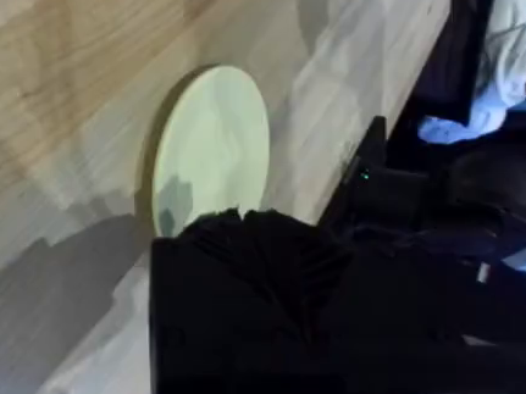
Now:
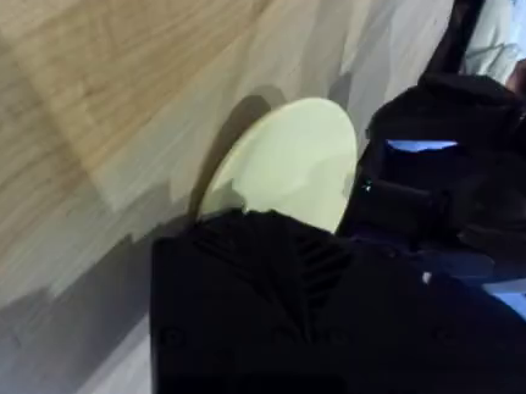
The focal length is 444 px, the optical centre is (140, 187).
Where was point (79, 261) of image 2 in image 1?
[39, 236]
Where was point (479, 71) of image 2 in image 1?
[501, 53]
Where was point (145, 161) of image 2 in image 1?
[93, 151]
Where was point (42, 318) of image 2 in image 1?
[10, 285]
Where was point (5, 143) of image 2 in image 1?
out of view
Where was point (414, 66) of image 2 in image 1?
[411, 54]
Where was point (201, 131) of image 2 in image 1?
[149, 123]
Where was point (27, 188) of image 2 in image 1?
out of view
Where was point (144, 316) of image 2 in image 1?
[118, 292]
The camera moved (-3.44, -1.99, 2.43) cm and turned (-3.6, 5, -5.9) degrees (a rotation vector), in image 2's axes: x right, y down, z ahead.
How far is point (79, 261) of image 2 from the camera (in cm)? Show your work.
In image 1: (39, 236)
Lens distortion: small
Corrected for the turn = (39, 236) rotated by (3.6, -5, 5.9) degrees = (-5, 196)
Parallax in x = -5 - 79 = -84 px
Pixels from centre = -5 - 140 = -145 px
Depth = (focal length * move right - pixels from centre * move ahead) / parallax = (444 * (-3.44) - (-145) * 2.43) / (-84) = (-1527.36 - (-352.35)) / (-84) = -1175.01 / (-84) = 14.0 cm
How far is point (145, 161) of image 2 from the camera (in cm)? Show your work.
In image 1: (93, 151)
Lens distortion: small
Corrected for the turn = (93, 151) rotated by (3.6, -5, 5.9) degrees = (58, 115)
Parallax in x = 58 - 145 = -87 px
Pixels from centre = 58 - 140 = -82 px
Depth = (focal length * move right - pixels from centre * move ahead) / parallax = (444 * (-3.44) - (-82) * 2.43) / (-87) = (-1527.36 - (-199.26)) / (-87) = -1328.1 / (-87) = 15.3 cm
